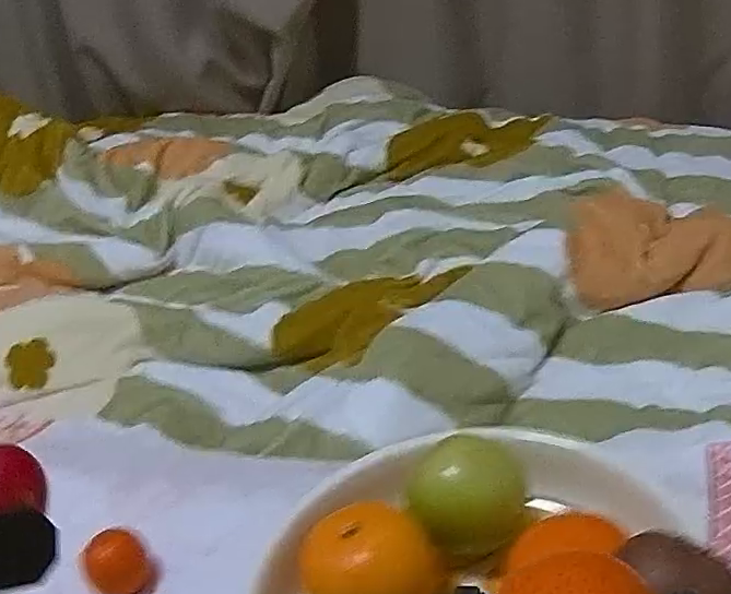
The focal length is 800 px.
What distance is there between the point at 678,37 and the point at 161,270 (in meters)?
0.912

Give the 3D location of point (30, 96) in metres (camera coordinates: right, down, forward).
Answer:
(-0.760, -0.454, 1.670)

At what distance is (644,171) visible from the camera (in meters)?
1.078

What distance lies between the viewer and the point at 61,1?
1482mm

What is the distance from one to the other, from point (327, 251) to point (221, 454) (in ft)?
1.820

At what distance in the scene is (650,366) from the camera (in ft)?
2.504

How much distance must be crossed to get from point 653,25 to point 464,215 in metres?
0.560

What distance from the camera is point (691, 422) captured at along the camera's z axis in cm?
65.9

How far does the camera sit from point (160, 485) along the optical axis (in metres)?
0.454

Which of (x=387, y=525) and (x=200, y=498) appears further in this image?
(x=200, y=498)

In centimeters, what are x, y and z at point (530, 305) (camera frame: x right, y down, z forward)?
(16.6, 0.8, 81.2)

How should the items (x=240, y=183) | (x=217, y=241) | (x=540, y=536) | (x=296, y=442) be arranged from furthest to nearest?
(x=240, y=183) > (x=217, y=241) > (x=296, y=442) > (x=540, y=536)

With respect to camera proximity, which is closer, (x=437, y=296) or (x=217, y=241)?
(x=437, y=296)

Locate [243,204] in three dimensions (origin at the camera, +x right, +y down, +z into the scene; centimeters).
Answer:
(-18.1, -13.6, 118.0)

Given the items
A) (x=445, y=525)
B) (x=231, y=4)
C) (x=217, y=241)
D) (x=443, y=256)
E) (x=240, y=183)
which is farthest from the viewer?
(x=231, y=4)

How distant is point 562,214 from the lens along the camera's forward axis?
0.919 meters

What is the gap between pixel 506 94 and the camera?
1.472 meters

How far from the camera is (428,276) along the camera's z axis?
93.8cm

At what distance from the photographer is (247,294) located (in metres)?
0.950

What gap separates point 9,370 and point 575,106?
104.4cm

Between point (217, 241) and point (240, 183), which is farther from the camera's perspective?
point (240, 183)

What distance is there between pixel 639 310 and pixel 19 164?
947 mm

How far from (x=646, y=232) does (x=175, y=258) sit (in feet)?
1.996
